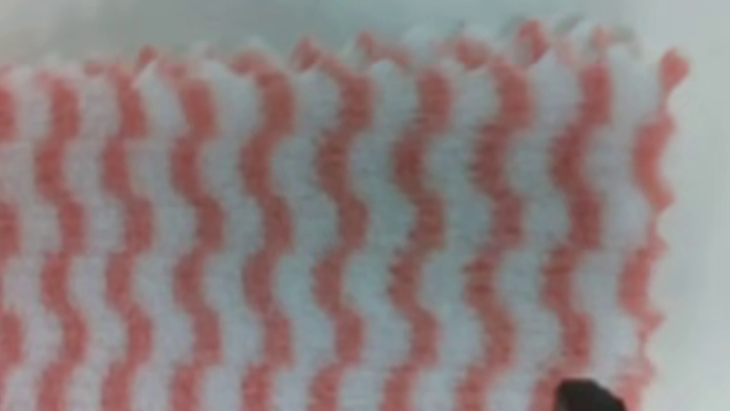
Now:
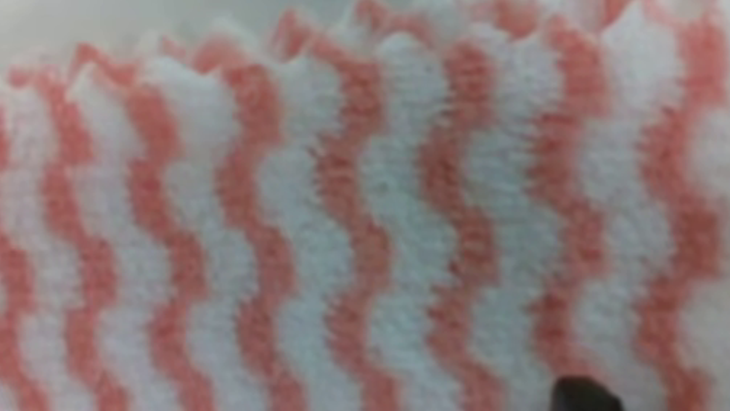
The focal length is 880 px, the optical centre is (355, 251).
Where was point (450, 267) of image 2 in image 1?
[409, 235]
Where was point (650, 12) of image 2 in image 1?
[562, 57]
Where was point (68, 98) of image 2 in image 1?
[133, 86]
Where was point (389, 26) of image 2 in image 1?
[379, 54]
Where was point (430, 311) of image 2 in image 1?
[392, 268]
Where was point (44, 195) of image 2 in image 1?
[103, 160]
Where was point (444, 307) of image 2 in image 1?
[403, 265]
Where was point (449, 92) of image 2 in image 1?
[419, 104]
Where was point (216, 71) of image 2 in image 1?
[249, 75]
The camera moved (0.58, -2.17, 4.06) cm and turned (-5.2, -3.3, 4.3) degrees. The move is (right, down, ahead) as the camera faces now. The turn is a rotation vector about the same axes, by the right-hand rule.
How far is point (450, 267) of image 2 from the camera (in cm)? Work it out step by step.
In image 1: (409, 235)
Lens distortion: small
Corrected for the turn = (409, 235) rotated by (5.2, 3.3, -4.3) degrees = (456, 149)
Parallax in y = 149 - 267 = -118 px
Pixels from centre = 149 - 251 = -102 px
Depth = (focal length × move down - pixels from centre × move ahead) / parallax = (880 × (-2.17) - (-102) × 4.06) / (-118) = (-1909.6 - (-414.12)) / (-118) = -1495.48 / (-118) = 12.7 cm
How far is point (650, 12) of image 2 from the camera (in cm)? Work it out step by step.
In image 1: (562, 57)
Lens distortion: small
Corrected for the turn = (562, 57) rotated by (5.2, 3.3, -4.3) degrees = (603, -50)
Parallax in y = -50 - 12 = -62 px
Pixels from centre = -50 - 251 = -301 px
Depth = (focal length × move down - pixels from centre × move ahead) / parallax = (880 × (-2.17) - (-301) × 4.06) / (-62) = (-1909.6 - (-1222.06)) / (-62) = -687.54 / (-62) = 11.1 cm
